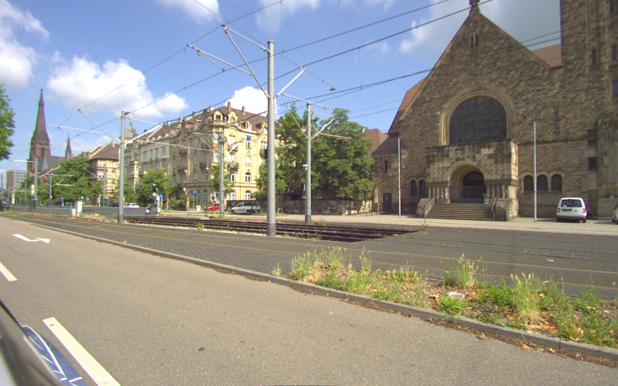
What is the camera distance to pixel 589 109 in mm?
26994

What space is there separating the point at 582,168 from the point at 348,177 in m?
20.1

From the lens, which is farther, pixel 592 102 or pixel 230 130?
pixel 230 130

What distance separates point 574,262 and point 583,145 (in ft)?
91.6

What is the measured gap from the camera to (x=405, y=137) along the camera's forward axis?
37.6m

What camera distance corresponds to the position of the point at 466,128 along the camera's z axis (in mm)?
33845

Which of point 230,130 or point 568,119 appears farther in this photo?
point 230,130

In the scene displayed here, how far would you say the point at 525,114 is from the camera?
29935mm

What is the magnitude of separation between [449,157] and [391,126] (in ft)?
54.3

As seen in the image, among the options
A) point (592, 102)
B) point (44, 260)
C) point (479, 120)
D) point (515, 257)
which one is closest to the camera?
point (515, 257)

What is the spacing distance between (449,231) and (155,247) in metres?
11.7

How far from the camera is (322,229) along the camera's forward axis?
16278mm

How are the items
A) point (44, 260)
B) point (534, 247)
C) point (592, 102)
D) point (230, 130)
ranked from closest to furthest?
1. point (44, 260)
2. point (534, 247)
3. point (592, 102)
4. point (230, 130)

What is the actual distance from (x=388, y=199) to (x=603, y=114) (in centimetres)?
2050

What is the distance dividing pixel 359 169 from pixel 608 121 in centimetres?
2099

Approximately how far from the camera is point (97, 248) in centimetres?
985

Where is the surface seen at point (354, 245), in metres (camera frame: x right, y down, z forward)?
(1.50, 1.55, 9.61)

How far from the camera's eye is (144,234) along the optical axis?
536 inches

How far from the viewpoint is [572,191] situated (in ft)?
90.5

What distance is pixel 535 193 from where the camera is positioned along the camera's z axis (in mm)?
24727

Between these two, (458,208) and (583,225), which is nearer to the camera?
(583,225)

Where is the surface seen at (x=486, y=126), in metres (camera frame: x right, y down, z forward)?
(18.57, -6.45, 32.63)

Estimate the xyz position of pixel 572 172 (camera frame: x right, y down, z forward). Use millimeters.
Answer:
(23086, -1607, 27596)
